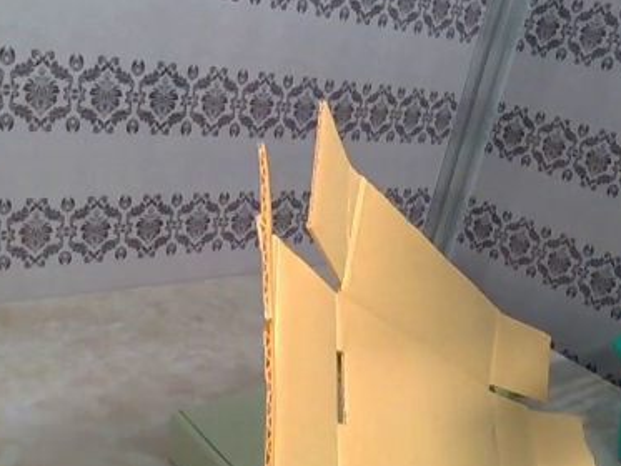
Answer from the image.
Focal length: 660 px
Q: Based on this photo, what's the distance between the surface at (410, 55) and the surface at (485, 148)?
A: about 0.184 m
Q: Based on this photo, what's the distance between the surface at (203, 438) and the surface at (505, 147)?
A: about 0.634 m
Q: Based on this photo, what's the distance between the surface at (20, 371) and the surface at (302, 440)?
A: about 0.432 m
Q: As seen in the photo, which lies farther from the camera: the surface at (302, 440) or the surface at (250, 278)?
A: the surface at (250, 278)
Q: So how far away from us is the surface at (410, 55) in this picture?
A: about 0.828 m
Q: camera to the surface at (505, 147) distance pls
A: about 0.904 m
